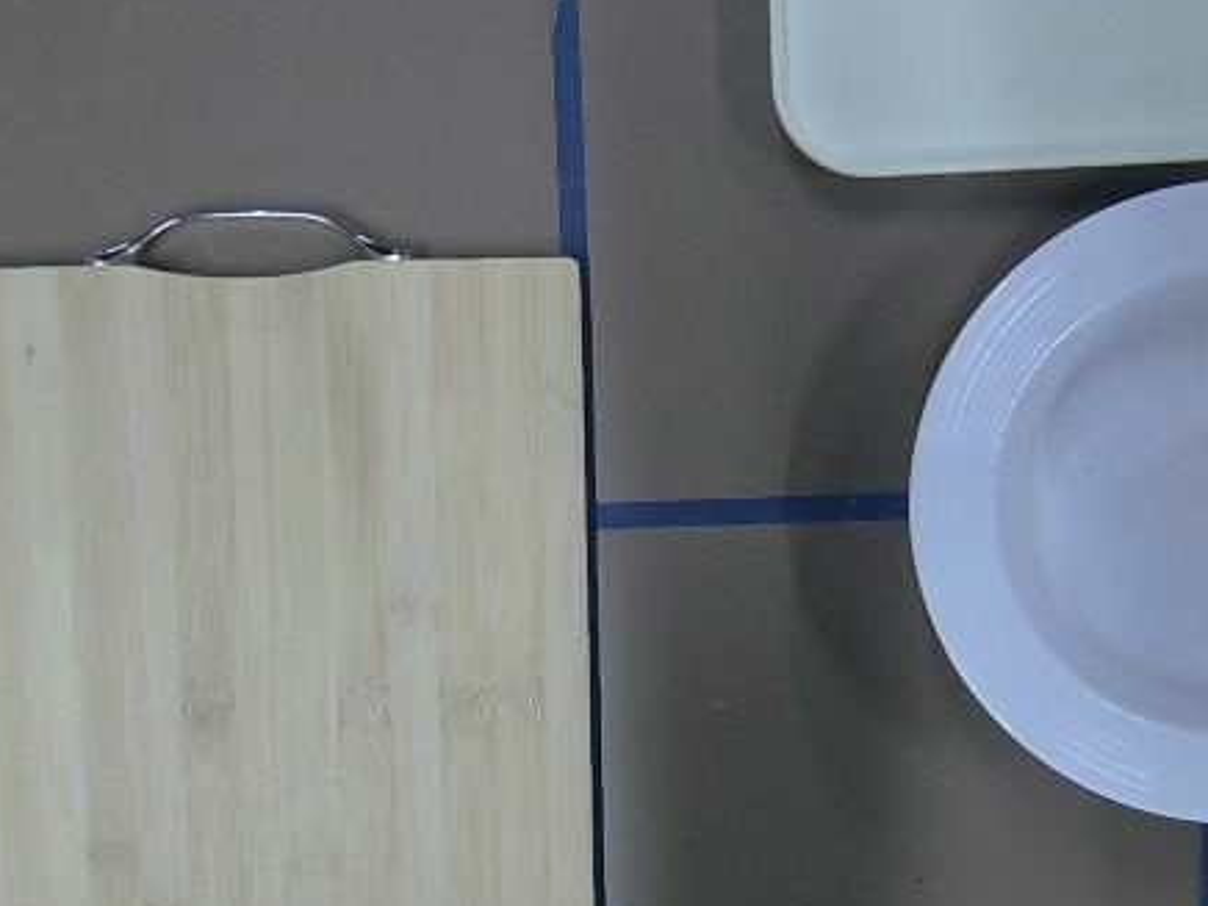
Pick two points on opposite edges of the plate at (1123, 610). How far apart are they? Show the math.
Actual size ≈ 22.5 cm
Opposite edges: (1192, 184), (1192, 818)
Size in the image = 818 − 184 = 634 px
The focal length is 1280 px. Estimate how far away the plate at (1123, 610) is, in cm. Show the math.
Distance from the camera = focal length × actual size / size in the image = 1280 × 22.5 / 634 = 45.4 cm
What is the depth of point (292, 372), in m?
0.458
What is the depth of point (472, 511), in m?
0.465
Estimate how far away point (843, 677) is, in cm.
48.8
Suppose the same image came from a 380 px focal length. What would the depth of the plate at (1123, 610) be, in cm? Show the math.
Distance from the camera = focal length × actual size / size in the image = 380 × 22.5 / 634 = 13.5 cm
